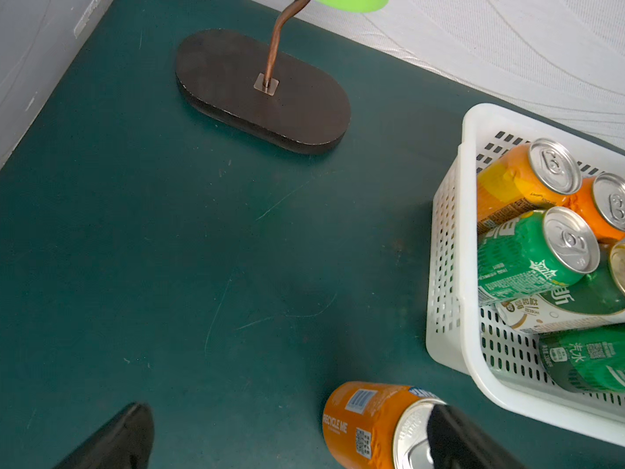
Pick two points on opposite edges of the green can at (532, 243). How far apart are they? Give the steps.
True size ≈ 6.2 cm
Endpoints: (525, 213), (543, 291)
Size in pixels = sqrt((543 - 525)^2 + (291 - 213)^2) = 80 px
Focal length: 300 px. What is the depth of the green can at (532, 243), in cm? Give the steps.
Distance from the camera = focal length * true size / size in pixels = 300 * 6.2 / 80 = 23.2 cm
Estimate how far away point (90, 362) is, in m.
0.242
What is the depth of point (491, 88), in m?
0.466
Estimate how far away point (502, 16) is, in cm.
38.6
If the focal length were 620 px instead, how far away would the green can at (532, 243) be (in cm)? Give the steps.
Distance from the camera = focal length * true size / size in pixels = 620 * 6.2 / 80 = 48.0 cm
